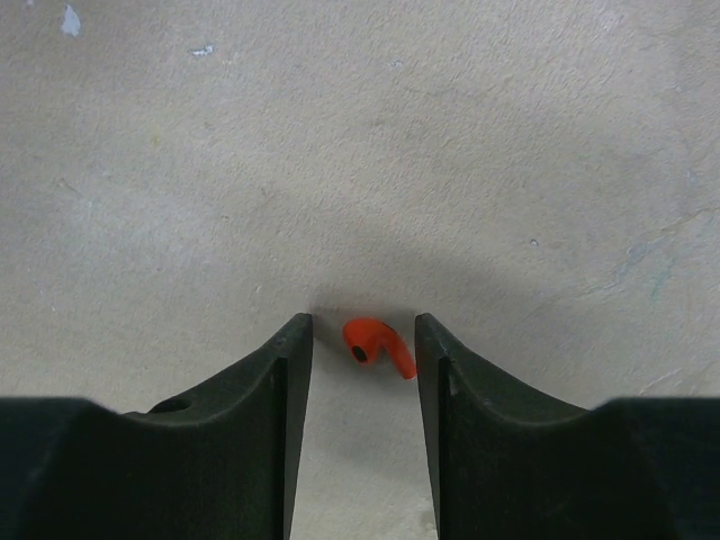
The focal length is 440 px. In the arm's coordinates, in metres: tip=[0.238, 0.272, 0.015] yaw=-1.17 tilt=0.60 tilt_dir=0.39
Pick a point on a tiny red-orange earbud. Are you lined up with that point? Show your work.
Tiny red-orange earbud: pixel (368, 336)
Going straight down, the gripper lands at: (364, 318)
Gap right in the picture ≈ 0.002 m
Gap up in the picture ≈ -0.006 m
Picture right, in the arm's axes = (cos(yaw), sin(yaw)) = (cos(-1.17), sin(-1.17)) = (0.390, -0.921)
Picture up, in the arm's axes = (-sin(yaw), cos(yaw)) = (0.921, 0.390)
Move = gap right × picture right + gap up × picture up = 0.002 × (0.390, -0.921) + (-0.006) × (0.921, 0.390) = (-0.005, -0.004) m
Target = tip + move = (0.238, 0.272) + (-0.005, -0.004) = (0.233, 0.268) m
Length of the move = √((-0.005)² + (-0.004)²) = 0.006 m
Lined up (within 0.02 m)? 0.006 < 0.02, so yes
